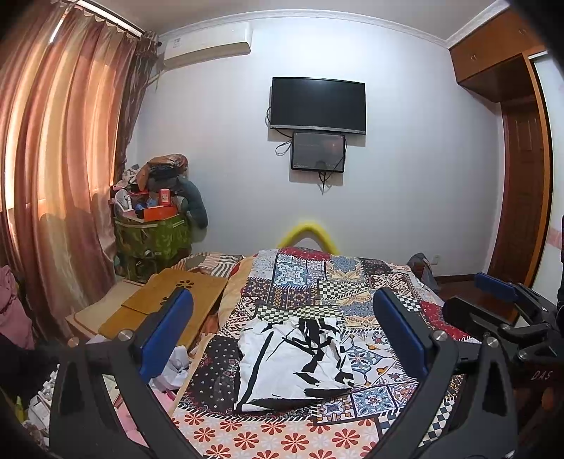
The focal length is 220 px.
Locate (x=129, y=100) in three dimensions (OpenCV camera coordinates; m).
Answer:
(-1.382, -1.144, 1.327)

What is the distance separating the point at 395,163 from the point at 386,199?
1.028 ft

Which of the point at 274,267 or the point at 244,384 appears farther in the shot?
the point at 274,267

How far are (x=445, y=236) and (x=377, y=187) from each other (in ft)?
2.944

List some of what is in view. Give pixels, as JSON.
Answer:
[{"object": "bed", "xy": [268, 434]}]

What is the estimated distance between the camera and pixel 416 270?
1.097m

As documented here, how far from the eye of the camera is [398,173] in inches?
61.91

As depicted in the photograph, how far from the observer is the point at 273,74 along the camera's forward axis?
4.800ft

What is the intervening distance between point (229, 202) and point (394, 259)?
5.045 ft

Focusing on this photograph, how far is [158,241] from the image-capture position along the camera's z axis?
4.570ft

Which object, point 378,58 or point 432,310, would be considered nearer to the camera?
point 432,310

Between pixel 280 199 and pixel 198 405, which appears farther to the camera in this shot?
pixel 280 199

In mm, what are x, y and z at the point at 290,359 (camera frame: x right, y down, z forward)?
(18, 280, 402)

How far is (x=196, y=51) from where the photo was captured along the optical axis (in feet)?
4.351

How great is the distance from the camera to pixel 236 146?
1640 mm

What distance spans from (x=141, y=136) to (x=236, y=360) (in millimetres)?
2159

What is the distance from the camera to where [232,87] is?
1.515 m

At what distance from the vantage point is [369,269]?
3.037 ft
